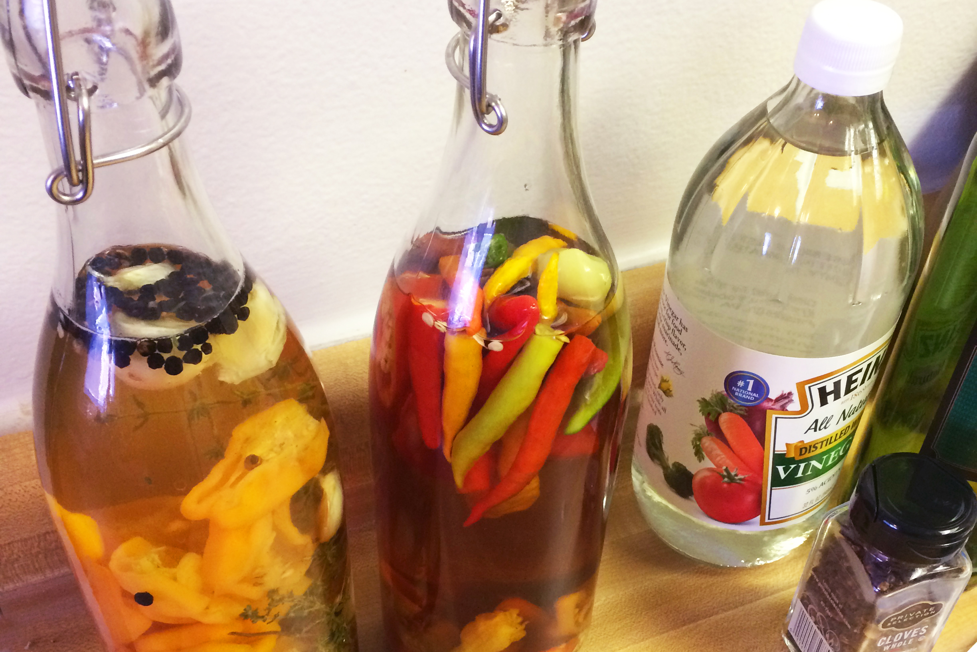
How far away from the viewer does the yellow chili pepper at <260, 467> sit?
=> 39.9 centimeters.
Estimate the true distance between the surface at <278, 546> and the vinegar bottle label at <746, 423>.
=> 17.9 centimeters.
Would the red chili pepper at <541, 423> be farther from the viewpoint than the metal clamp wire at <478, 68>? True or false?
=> True.
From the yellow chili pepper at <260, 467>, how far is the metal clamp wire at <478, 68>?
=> 14.0 centimeters.
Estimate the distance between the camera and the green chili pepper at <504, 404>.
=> 41.1 centimeters.
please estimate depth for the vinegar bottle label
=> 48.0 centimeters.
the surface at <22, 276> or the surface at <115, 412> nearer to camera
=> The surface at <115, 412>.
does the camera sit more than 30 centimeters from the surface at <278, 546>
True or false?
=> True.
